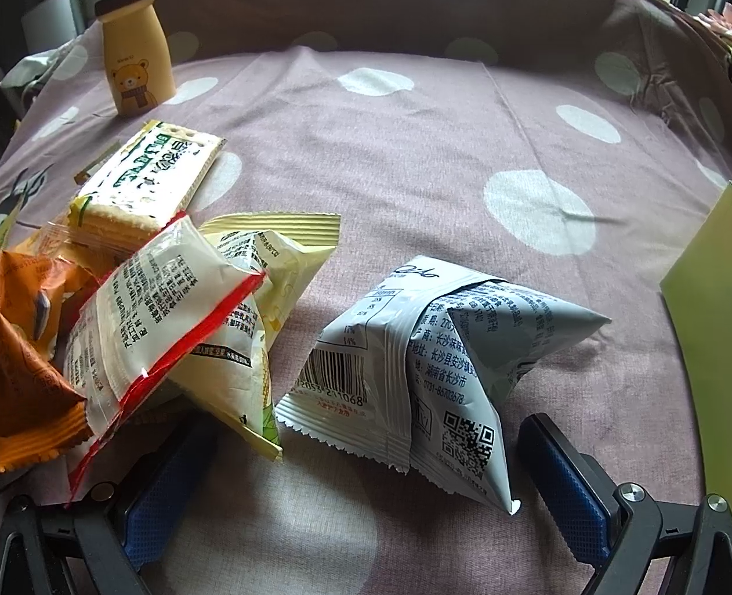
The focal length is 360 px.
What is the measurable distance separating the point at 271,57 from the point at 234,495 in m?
0.408

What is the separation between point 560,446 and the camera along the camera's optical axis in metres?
0.080

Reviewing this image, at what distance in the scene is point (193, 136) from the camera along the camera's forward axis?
18.0cm

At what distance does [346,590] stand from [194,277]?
0.090 metres

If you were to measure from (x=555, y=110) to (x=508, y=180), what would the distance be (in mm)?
161

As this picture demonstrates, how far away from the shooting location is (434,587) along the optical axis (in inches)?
2.80

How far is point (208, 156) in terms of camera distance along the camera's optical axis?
0.175 m

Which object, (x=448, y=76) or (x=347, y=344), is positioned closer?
(x=347, y=344)

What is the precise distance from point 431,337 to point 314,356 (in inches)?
1.37

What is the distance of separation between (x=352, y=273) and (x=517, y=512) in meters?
0.104

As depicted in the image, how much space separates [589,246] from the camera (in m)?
0.154

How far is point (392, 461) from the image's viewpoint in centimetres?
8.2

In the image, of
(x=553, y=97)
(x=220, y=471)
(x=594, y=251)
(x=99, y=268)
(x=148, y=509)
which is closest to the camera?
(x=148, y=509)

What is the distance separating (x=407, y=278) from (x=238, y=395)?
0.177 feet

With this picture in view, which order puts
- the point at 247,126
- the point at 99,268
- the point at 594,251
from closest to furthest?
the point at 99,268 < the point at 594,251 < the point at 247,126

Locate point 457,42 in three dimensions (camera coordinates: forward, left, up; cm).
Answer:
(35.9, -11.4, 32.4)

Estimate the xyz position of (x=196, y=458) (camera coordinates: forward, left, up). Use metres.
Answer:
(0.086, 0.048, -0.045)

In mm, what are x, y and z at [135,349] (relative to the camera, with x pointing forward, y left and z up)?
(71, 54, -12)

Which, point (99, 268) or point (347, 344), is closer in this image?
point (347, 344)

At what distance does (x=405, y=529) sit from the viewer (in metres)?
0.083

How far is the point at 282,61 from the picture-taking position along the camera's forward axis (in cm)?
30.6

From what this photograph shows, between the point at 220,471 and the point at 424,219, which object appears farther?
the point at 424,219

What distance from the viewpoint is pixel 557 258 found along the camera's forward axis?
0.484ft
